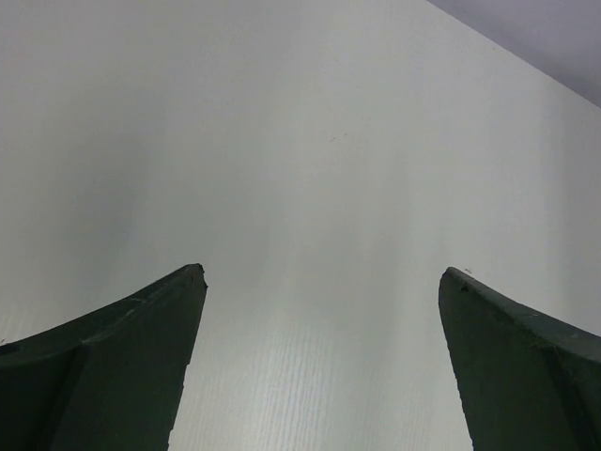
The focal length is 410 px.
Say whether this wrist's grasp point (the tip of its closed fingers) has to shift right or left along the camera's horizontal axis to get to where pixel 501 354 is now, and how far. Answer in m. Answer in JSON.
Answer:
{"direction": "right", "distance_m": 0.041}

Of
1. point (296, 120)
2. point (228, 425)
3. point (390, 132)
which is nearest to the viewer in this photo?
point (228, 425)

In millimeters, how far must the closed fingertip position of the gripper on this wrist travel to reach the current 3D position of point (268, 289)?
193

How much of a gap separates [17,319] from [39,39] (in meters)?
0.198

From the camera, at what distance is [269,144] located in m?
0.357

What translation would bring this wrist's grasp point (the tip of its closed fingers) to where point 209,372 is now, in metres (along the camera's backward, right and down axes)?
(-0.159, -0.074, 0.091)

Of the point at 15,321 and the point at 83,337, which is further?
the point at 15,321

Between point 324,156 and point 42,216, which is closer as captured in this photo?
point 42,216

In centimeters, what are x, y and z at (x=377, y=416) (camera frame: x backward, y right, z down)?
(-35.7, 6.9, 17.0)

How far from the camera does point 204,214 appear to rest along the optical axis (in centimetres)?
32.5

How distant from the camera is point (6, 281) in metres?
0.268

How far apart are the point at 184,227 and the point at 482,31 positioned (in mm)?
445

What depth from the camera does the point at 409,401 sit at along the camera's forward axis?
37.2 centimetres

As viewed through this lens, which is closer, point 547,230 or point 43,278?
point 43,278

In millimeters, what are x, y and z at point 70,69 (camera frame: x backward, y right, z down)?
(-304, -169, -115)

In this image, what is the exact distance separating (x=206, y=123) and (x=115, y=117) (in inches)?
2.65

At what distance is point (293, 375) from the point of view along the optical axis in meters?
0.333

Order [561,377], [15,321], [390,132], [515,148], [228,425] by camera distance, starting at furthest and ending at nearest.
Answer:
[515,148] > [390,132] > [228,425] > [15,321] > [561,377]

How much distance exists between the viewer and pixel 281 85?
1.216 feet

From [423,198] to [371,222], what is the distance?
0.072 m

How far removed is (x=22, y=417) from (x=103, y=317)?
36 millimetres

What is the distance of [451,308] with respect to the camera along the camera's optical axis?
0.132 m

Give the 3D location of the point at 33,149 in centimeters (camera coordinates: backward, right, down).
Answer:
(-28.6, -18.5, -5.2)

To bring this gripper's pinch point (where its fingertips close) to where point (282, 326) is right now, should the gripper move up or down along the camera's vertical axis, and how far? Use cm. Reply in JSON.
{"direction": "down", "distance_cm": 6.4}

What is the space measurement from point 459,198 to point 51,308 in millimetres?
386

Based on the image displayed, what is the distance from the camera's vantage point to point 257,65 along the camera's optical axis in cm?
36.5

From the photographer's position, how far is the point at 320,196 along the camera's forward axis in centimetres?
36.9
